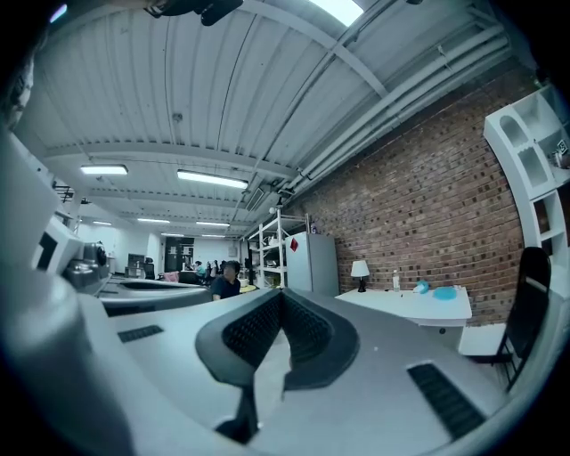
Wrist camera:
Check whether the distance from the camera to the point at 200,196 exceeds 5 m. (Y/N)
N
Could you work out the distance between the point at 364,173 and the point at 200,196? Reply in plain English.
Somewhere around 3.75 m.
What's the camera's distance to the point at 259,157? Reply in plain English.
2.02 m from the camera.
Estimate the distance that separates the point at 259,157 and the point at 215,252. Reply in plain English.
The distance is about 4.42 m.
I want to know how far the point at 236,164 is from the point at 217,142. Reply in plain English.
They're about 0.45 m apart.
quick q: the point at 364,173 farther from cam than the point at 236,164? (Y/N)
N
